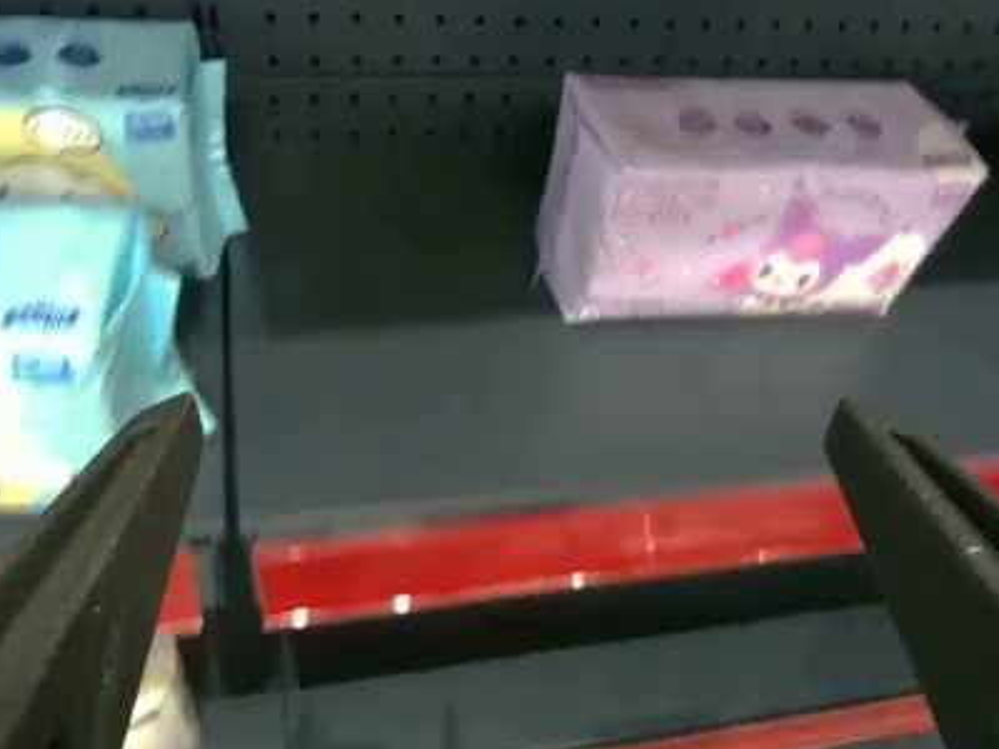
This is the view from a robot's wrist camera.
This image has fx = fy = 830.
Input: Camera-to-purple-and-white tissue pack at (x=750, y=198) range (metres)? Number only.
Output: 0.402
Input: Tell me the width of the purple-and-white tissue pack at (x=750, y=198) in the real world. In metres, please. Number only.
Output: 0.122
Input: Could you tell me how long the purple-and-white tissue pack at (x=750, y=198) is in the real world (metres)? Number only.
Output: 0.215
